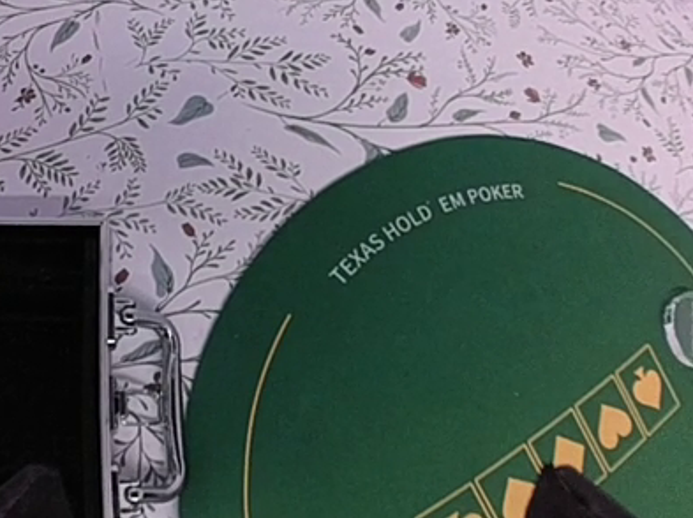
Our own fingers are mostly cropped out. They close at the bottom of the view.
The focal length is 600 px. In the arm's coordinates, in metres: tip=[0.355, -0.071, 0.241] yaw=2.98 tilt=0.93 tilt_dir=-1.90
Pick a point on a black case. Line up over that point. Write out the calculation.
Black case: pixel (29, 392)
Spot straight below the gripper: (209, 488)
Offset right in the image ≈ -0.101 m
Offset up in the image ≈ 0.044 m
Image right, in the arm's axes = (cos(yaw), sin(yaw)) = (cos(2.98), sin(2.98)) = (-0.987, 0.161)
Image up, in the arm's axes = (-sin(yaw), cos(yaw)) = (-0.161, -0.987)
Move = offset right · image right + offset up · image up = -0.101 · (-0.987, 0.161) + 0.044 · (-0.161, -0.987) = (0.093, -0.060) m
Target = tip + move = (0.355, -0.071) + (0.093, -0.060) = (0.448, -0.131) m
Length of the move = √(0.093² + (-0.060)²) = 0.111 m
Already lined up (within 0.02 m)? 0.111 ≥ 0.02, so no
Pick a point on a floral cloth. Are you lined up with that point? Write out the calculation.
Floral cloth: pixel (170, 80)
Spot straight below the gripper: (209, 488)
Offset right in the image ≈ -0.042 m
Offset up in the image ≈ 0.263 m
Image right, in the arm's axes = (cos(yaw), sin(yaw)) = (cos(2.98), sin(2.98)) = (-0.987, 0.161)
Image up, in the arm's axes = (-sin(yaw), cos(yaw)) = (-0.161, -0.987)
Move = offset right · image right + offset up · image up = -0.042 · (-0.987, 0.161) + 0.263 · (-0.161, -0.987) = (-0.001, -0.266) m
Target = tip + move = (0.355, -0.071) + (-0.001, -0.266) = (0.354, -0.337) m
Length of the move = √((-0.001)² + (-0.266)²) = 0.266 m
Lined up (within 0.02 m)? 0.266 ≥ 0.02, so no
